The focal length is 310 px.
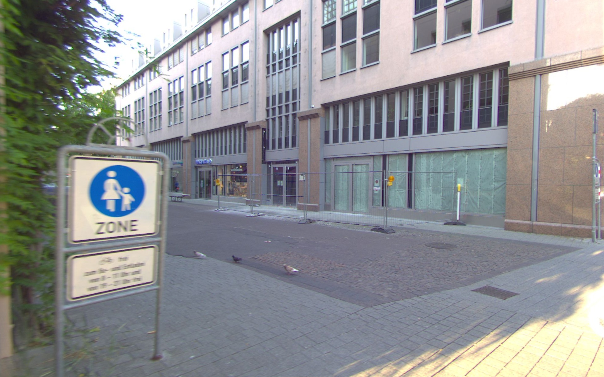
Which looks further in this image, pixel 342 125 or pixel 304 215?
pixel 342 125

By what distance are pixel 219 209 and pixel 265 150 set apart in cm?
557

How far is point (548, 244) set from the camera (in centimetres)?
802

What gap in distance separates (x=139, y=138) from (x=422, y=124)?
34334mm

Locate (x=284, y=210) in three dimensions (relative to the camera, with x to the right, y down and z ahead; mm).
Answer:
(-1041, 1015, 16311)

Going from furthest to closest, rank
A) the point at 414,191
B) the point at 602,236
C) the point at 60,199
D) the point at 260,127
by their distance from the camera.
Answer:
the point at 260,127
the point at 414,191
the point at 602,236
the point at 60,199

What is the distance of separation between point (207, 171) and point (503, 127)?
2591cm

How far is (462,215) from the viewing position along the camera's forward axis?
12.3m

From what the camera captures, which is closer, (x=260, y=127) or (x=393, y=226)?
(x=393, y=226)

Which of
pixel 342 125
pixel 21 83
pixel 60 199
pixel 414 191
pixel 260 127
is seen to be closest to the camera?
pixel 60 199

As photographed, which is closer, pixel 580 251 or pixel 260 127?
pixel 580 251

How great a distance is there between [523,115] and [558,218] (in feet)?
11.2

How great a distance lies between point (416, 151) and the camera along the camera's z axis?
44.5 ft

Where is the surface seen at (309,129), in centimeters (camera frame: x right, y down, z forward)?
(30, -329, 1724)

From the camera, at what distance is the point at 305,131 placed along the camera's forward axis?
691 inches

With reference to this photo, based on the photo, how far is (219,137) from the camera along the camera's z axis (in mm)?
25095

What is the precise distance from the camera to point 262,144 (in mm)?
20815

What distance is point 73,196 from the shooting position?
208 centimetres

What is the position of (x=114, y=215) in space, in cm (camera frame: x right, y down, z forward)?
(-140, 17, 229)

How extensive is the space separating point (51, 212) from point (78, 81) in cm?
139

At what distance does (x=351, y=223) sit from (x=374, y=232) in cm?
202

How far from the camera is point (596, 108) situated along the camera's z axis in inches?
362

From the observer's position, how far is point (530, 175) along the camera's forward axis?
405 inches
